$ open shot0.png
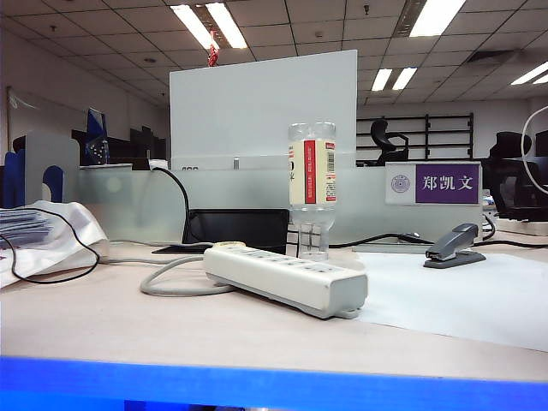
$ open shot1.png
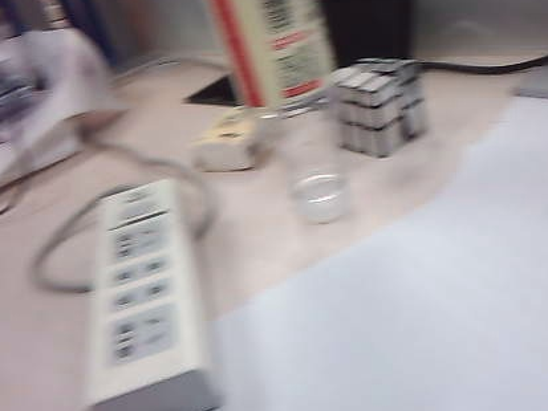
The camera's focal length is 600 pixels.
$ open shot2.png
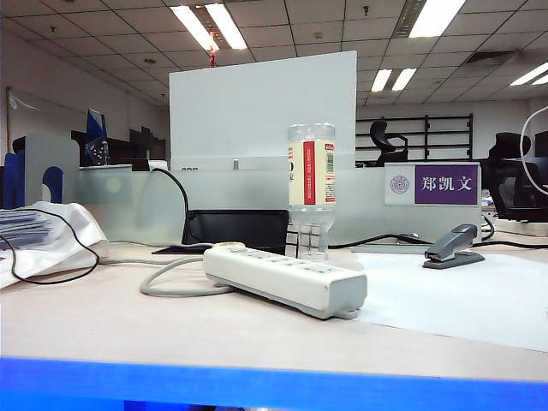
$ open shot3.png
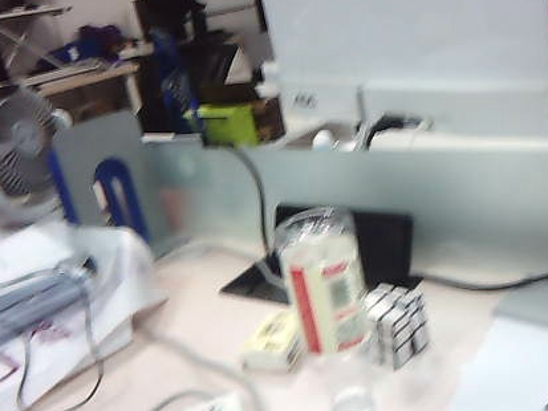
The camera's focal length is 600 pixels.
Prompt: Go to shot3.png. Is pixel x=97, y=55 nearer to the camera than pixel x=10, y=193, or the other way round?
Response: Pixel x=10, y=193

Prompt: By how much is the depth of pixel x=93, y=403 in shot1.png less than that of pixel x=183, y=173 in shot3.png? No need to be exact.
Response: 742 mm

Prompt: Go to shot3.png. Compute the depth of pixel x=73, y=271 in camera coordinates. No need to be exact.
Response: 826 mm

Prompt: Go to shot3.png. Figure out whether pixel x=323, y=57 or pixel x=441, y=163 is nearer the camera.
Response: Pixel x=441, y=163

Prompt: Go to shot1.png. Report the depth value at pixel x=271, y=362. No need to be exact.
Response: 315 mm

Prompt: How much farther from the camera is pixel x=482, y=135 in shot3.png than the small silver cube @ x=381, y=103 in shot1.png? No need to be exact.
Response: 360 mm

